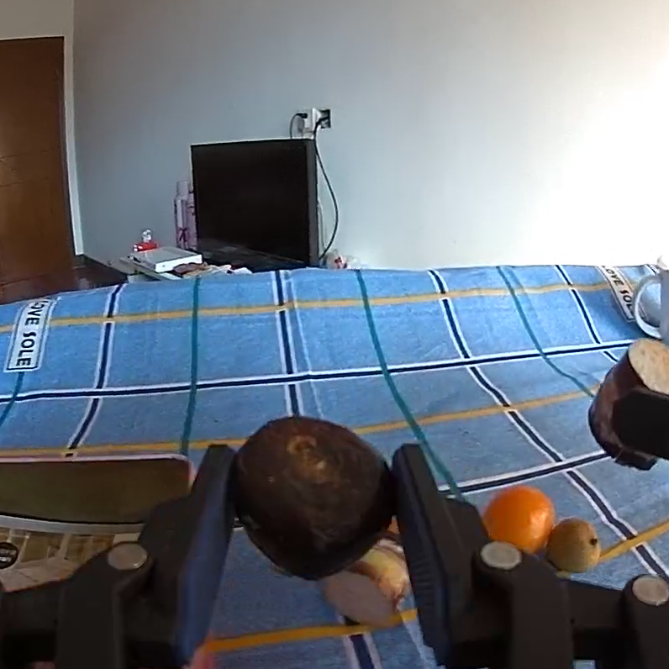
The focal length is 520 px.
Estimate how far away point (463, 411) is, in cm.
36.1
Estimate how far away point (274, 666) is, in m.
0.171
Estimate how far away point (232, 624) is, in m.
0.192
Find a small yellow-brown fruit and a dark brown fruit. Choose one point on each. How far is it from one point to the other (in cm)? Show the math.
Small yellow-brown fruit: at (573, 545), depth: about 20.2 cm
Dark brown fruit: at (312, 487), depth: about 10.5 cm
Offset in the image plane: about 13.8 cm
Depth offset = 20.2 - 10.5 = 9.7 cm
Straight-line distance = sqrt(offset in the image plane^2 + depth offset^2) = sqrt(13.8^2 + 9.7^2) = 16.9 cm
